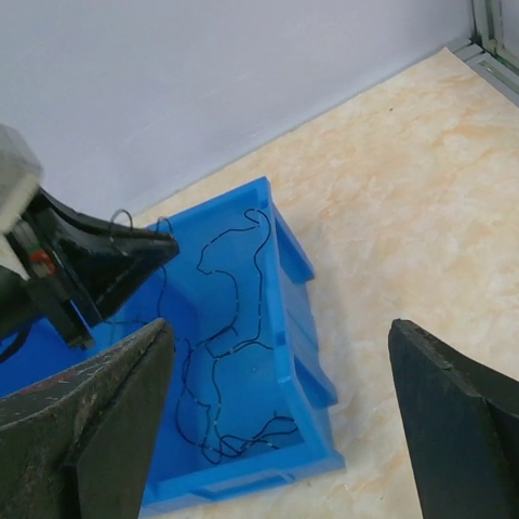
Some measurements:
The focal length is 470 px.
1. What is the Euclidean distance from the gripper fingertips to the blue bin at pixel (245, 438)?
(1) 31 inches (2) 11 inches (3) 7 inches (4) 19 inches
2
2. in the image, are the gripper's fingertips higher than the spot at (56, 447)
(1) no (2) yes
2
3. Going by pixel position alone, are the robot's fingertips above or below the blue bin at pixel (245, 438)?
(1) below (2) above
2
